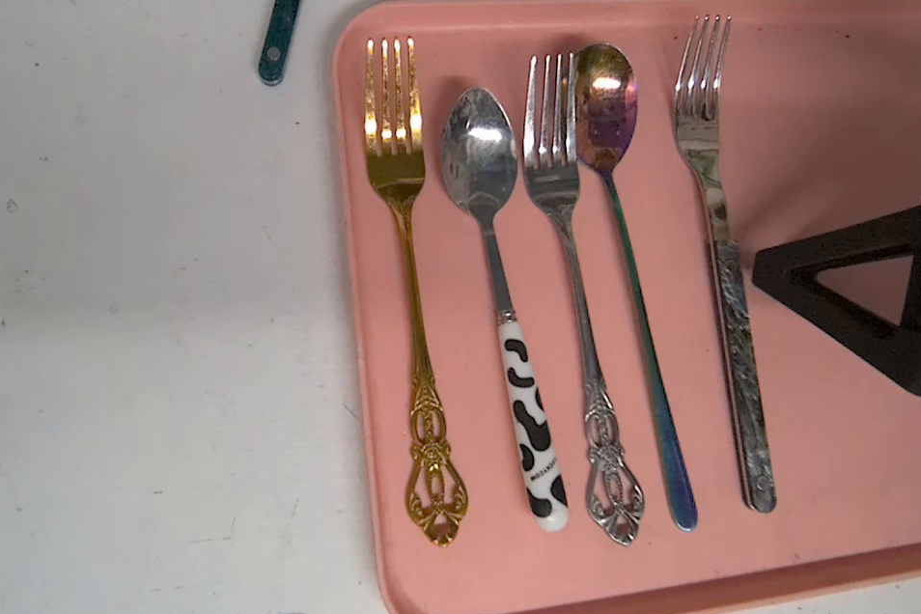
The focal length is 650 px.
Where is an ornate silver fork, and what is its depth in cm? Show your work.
Pixel: (619, 504)
Endpoints: (538, 57), (619, 544)
Apparent size = sqrt((619 - 538)^2 + (544 - 57)^2) = 494 px
Actual size: about 21.6 cm
Distance = focal length * actual size / apparent size = 650 * 21.6 / 494 = 28.4 cm
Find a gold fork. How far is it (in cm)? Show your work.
Pixel: (393, 102)
Endpoints: (383, 41), (442, 545)
Apparent size = sqrt((442 - 383)^2 + (545 - 41)^2) = 507 px
Actual size: about 21.0 cm
Distance = focal length * actual size / apparent size = 650 * 21.0 / 507 = 26.9 cm
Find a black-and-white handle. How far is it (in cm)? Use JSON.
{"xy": [547, 500], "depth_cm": 27.0}
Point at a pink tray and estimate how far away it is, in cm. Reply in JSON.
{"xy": [914, 484], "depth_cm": 30.6}
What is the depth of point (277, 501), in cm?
26.7
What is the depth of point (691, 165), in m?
0.324
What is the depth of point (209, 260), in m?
0.284
